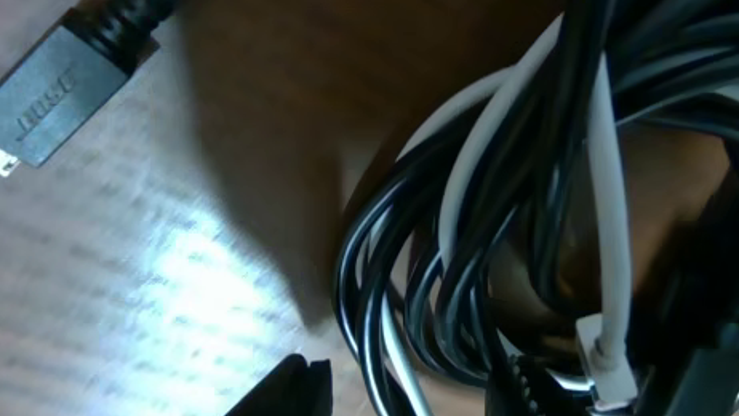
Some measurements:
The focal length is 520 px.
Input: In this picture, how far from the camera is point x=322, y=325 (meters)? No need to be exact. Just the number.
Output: 0.11
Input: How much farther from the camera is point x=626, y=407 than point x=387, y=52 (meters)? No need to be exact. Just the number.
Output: 0.02
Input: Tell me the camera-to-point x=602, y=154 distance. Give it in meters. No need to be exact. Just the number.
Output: 0.07
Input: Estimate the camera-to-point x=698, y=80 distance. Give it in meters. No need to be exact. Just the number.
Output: 0.07
